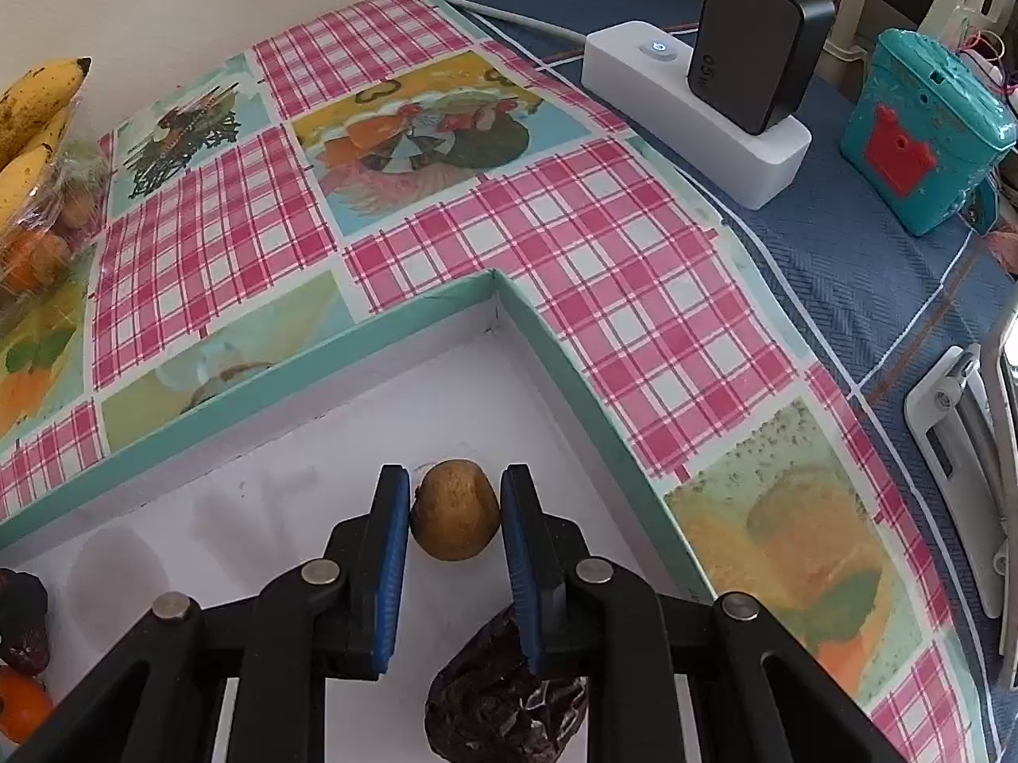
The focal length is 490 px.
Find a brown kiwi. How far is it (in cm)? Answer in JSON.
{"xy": [456, 509], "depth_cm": 11.3}
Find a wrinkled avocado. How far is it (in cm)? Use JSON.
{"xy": [504, 715], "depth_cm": 8.4}
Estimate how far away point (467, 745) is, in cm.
8.3
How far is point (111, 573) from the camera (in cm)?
13.7
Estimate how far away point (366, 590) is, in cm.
7.4
